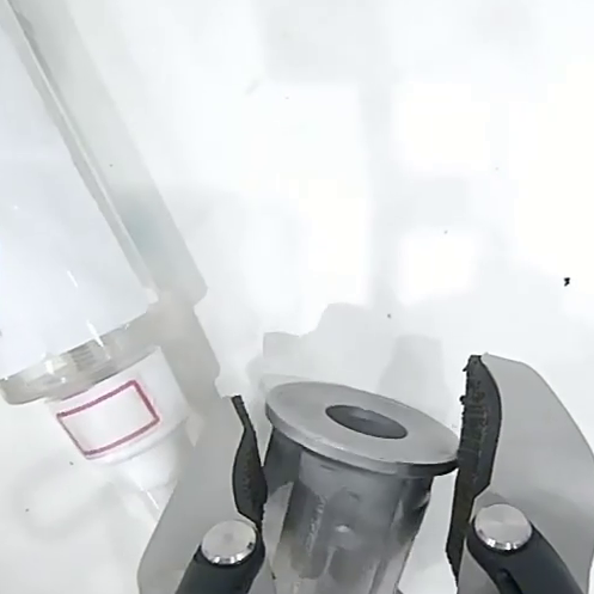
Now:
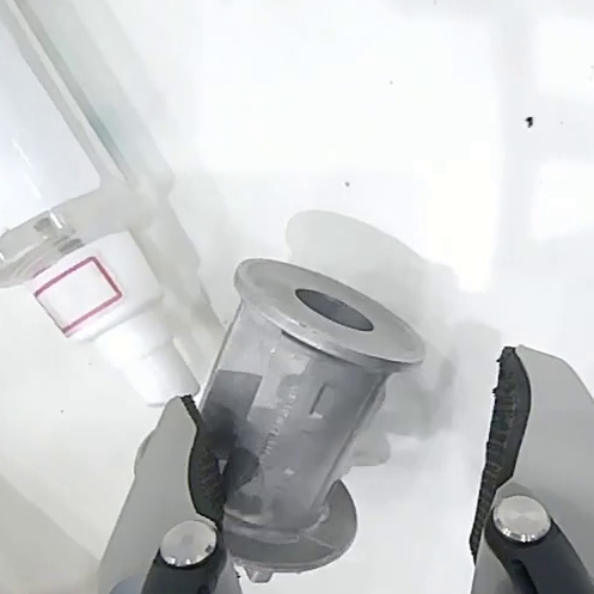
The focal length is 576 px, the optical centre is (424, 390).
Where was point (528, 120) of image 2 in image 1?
[565, 280]
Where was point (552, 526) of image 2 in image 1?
moved
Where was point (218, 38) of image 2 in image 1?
[280, 164]
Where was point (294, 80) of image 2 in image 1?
[354, 214]
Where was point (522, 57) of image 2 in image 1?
[575, 224]
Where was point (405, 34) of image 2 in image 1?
[471, 188]
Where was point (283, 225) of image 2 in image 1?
[320, 345]
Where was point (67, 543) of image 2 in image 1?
out of view
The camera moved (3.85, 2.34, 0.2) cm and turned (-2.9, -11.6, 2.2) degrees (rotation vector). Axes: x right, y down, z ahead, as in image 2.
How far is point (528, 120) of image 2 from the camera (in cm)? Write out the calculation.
Match in image 1: (565, 280)
Lens distortion: too large to triangulate
Depth by eye ~ 12.4 cm
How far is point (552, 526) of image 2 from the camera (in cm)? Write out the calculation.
Match in image 1: it moved, so can't triangulate
Depth by eye ~ 8.6 cm
